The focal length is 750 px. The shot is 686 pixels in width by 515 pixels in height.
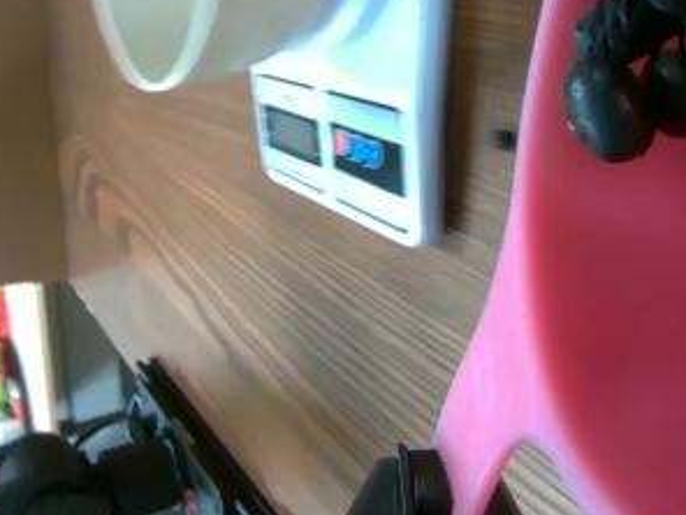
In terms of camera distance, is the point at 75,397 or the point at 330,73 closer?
the point at 330,73

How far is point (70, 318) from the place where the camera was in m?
2.427

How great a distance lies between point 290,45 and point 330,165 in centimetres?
7.5

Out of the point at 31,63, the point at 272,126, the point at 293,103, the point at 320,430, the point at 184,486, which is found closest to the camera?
the point at 293,103

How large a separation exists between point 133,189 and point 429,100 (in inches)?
20.49

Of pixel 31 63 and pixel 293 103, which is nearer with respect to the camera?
pixel 293 103

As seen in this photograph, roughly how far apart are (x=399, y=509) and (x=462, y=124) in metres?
0.248

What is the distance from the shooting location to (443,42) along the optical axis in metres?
0.293

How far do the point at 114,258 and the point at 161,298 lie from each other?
6.62 inches

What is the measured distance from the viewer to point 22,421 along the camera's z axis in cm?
247.6

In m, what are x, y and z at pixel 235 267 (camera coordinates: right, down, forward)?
(-0.074, 0.007, 0.553)

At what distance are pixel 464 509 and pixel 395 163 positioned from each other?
250 millimetres

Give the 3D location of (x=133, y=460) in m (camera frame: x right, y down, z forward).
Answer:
(-0.164, 0.161, 0.634)

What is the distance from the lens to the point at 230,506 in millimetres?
577

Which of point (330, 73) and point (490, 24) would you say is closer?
point (490, 24)

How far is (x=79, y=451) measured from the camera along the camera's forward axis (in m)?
0.642

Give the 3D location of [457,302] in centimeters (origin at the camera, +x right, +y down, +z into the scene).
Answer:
(5.1, 2.0, 33.0)

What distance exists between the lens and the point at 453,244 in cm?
32.6

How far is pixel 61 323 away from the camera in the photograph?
2.386m

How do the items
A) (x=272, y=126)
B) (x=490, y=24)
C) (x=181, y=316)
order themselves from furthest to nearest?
1. (x=181, y=316)
2. (x=272, y=126)
3. (x=490, y=24)

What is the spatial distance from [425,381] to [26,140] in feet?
2.742

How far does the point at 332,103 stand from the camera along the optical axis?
1.153ft

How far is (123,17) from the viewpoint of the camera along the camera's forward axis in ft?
1.170
